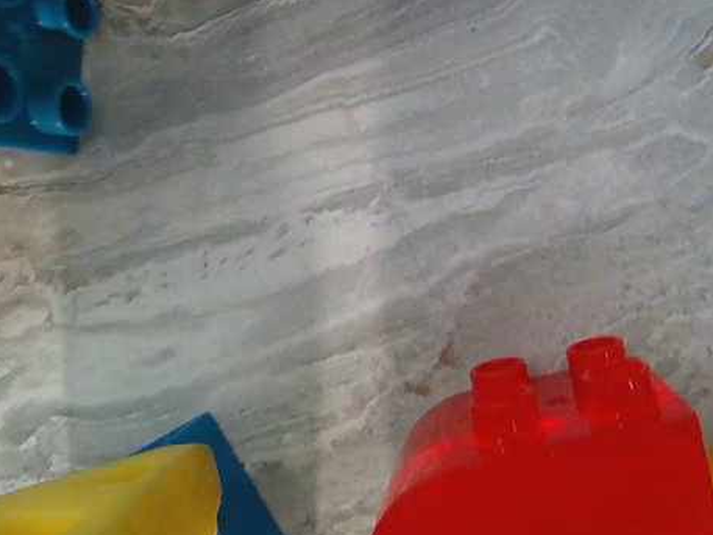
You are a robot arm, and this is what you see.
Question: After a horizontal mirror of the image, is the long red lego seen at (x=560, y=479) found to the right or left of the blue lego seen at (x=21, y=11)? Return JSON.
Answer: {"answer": "left"}

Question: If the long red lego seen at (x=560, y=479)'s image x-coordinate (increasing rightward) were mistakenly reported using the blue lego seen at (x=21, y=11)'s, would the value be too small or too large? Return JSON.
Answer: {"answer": "too small"}

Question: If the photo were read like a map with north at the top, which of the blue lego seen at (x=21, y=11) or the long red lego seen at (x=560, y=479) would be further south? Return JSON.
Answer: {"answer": "the long red lego"}

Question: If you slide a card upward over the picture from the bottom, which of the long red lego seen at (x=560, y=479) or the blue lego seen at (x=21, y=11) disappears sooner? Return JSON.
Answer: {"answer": "the long red lego"}

